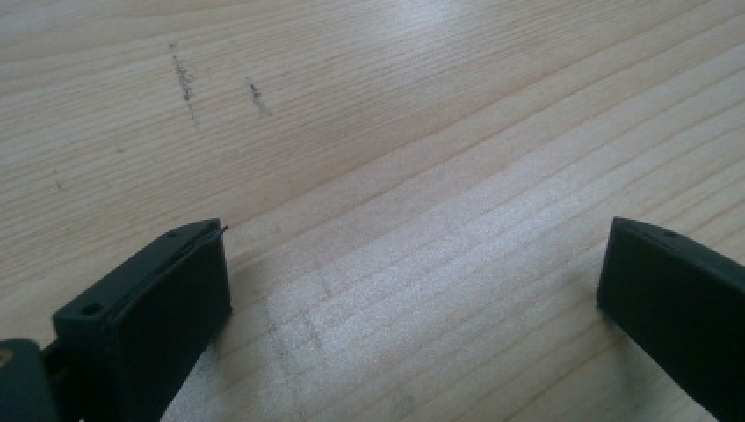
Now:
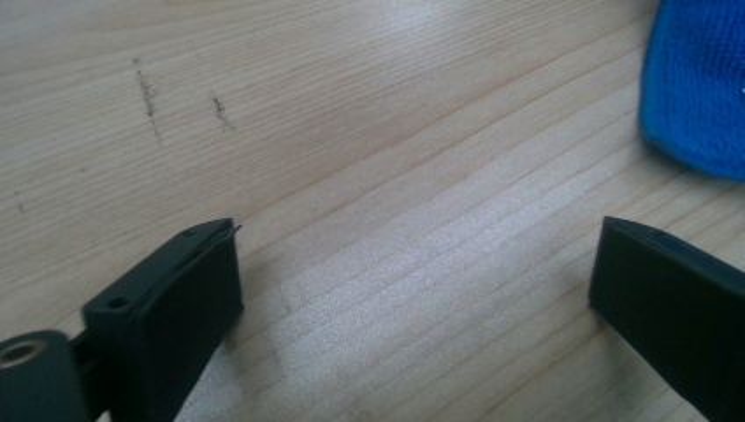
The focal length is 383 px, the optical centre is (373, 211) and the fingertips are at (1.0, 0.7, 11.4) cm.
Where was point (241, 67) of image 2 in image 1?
[277, 55]
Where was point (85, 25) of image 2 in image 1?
[121, 10]
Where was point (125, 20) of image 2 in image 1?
[161, 6]
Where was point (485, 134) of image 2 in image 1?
[522, 126]
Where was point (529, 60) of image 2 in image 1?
[565, 56]
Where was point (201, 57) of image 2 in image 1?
[236, 44]
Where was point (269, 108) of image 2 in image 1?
[306, 95]
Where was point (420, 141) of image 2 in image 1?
[457, 132]
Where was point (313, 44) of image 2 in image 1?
[349, 34]
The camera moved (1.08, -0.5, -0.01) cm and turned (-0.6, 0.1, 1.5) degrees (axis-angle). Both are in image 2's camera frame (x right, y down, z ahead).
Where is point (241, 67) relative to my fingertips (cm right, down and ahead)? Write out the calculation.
Match in image 1: (277, 55)
Lens distortion: small
With the camera's turn undone = (277, 55) rotated by (0.6, -0.1, -1.5) degrees = (272, 53)
Shift in x = 272 − 241 = 31 px
Pixels from centre = 272 − 373 = -101 px
Depth = (focal length × move right − pixels from centre × move ahead) / shift = (383 × 1.08 − (-101) × (-0.01)) / 31 = (413.64 − 1.01) / 31 = 412.63 / 31 = 13.3 cm
Right of the camera = (x − centre x) × depth / focal length = (241 − 373) × 13.3 / 383 = -4.6 cm
Down from the camera = (y − centre y) × depth / focal length = (67 − 211) × 13.3 / 383 = -5.0 cm
Offset = (right, down, depth) − fingertips = (-4.6, -5.0, 13.3) − (1.0, 0.7, 11.4) = (-5.6, -5.7, 1.9) cm
Between the fingers? no
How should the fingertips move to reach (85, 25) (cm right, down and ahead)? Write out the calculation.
Match in image 1: (121, 10)
Lens distortion: small
With the camera's turn undone = (121, 10) rotated by (0.6, -0.1, -1.5) degrees = (113, 11)
Shift in x = 113 − 85 = 28 px
Pixels from centre = 113 − 373 = -260 px
Depth = (focal length × move right − pixels from centre × move ahead) / shift = (383 × 1.08 − (-260) × (-0.01)) / 28 = (413.64 − 2.6) / 28 = 411.04 / 28 = 14.7 cm
Right of the camera ≈ -11.2 cm
Down from the camera ≈ -7.2 cm
Offset = (right, down, depth) − fingertips = (-11.2, -7.2, 14.7) − (1.0, 0.7, 11.4) = (-12.2, -7.9, 3.3) cm
Between the fingers? no
